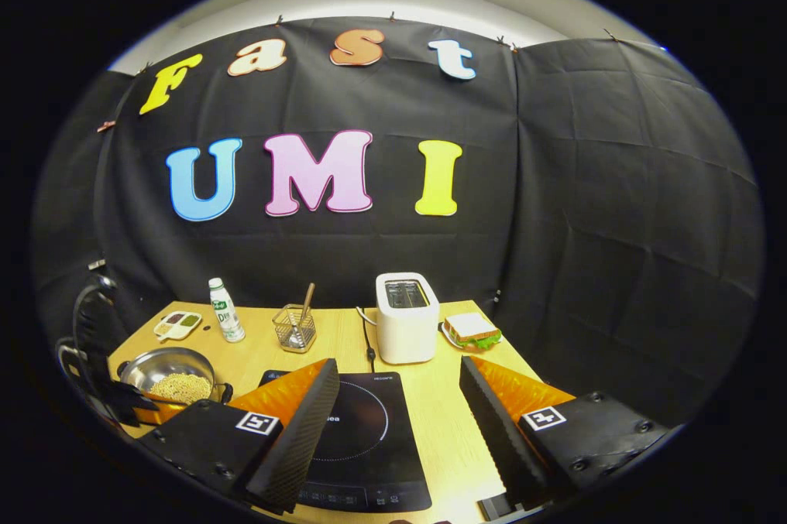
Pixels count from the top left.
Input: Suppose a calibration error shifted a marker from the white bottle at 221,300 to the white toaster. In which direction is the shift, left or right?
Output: right
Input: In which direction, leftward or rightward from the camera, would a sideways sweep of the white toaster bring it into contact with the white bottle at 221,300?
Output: leftward
